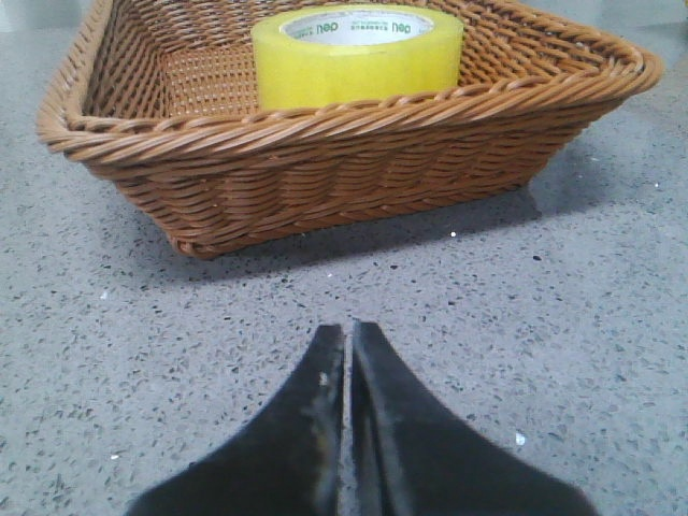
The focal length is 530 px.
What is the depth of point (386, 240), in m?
0.23
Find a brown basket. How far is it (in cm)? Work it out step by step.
Position in the image: (324, 161)
Edge pixels: (39, 129), (582, 129)
Size in the image = 582 - 39 = 543 px
Actual size ≈ 19.7 cm
Depth = focal length · actual size / size in the image = 530 · 19.7 / 543 = 19.2 cm
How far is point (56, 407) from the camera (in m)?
0.16
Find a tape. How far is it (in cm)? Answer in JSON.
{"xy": [357, 55], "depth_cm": 23.4}
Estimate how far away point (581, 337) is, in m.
0.18
